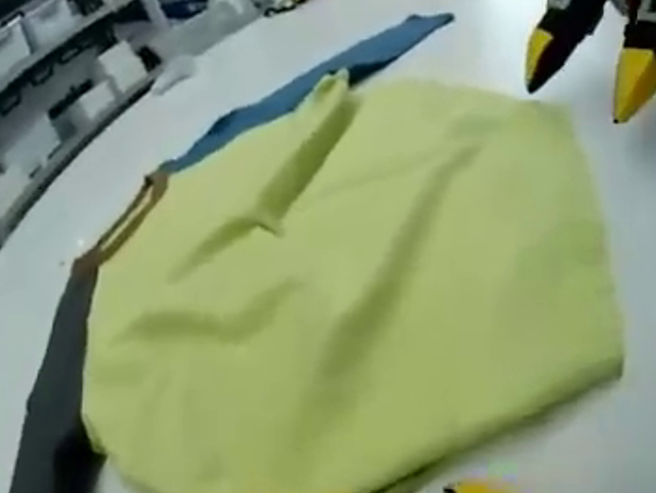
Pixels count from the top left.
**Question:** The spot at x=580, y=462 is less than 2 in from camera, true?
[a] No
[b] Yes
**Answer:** [a] No

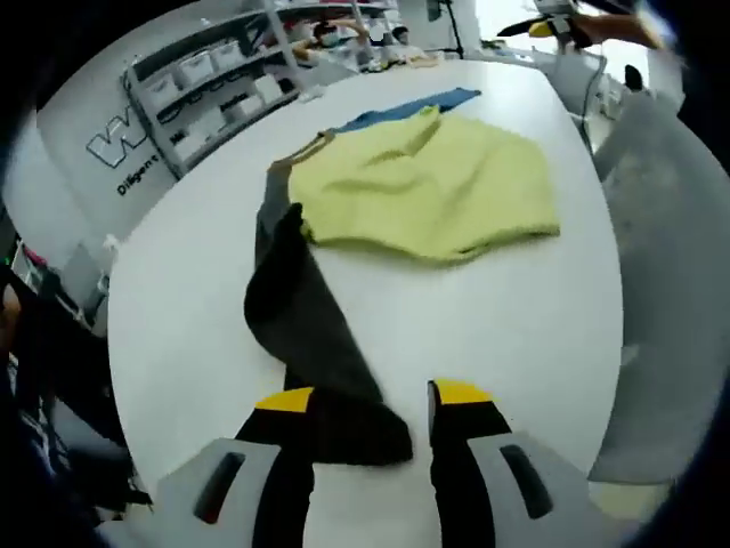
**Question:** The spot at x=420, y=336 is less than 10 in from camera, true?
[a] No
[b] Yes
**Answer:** [b] Yes

